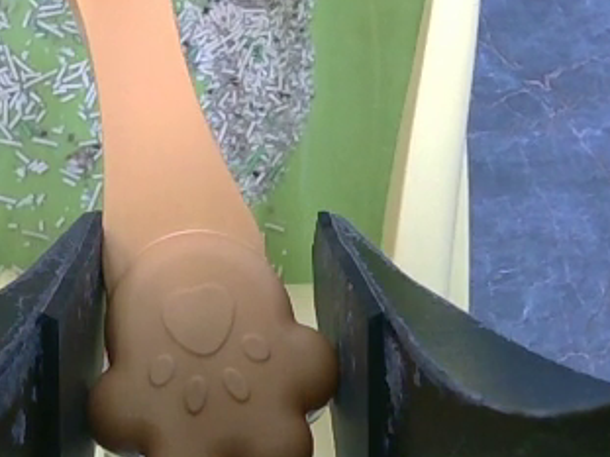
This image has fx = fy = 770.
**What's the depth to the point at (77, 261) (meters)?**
Depth: 0.118m.

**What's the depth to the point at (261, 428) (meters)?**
Depth: 0.115m.

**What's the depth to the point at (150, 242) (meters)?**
Depth: 0.131m.

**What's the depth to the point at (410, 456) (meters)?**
Depth: 0.085m.

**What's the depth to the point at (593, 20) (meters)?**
Depth: 0.425m.

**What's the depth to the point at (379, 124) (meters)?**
Depth: 0.304m.

